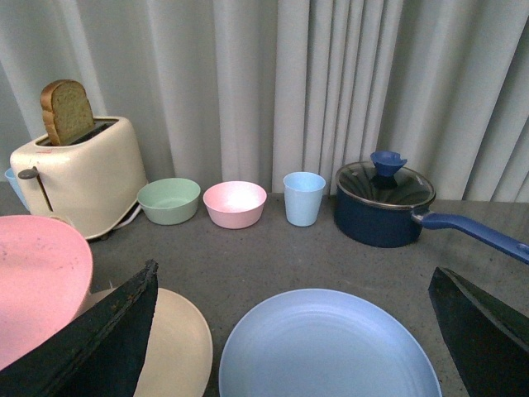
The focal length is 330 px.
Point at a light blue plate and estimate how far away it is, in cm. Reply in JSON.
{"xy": [307, 342], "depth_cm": 39.2}
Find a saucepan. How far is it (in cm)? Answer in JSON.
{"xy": [384, 198], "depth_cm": 52.9}
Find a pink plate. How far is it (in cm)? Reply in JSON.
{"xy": [46, 266], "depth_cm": 35.5}
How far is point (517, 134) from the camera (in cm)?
62.6
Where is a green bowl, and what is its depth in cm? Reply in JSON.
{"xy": [168, 200], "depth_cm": 67.7}
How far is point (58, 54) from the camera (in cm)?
63.3
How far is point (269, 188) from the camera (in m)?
0.748
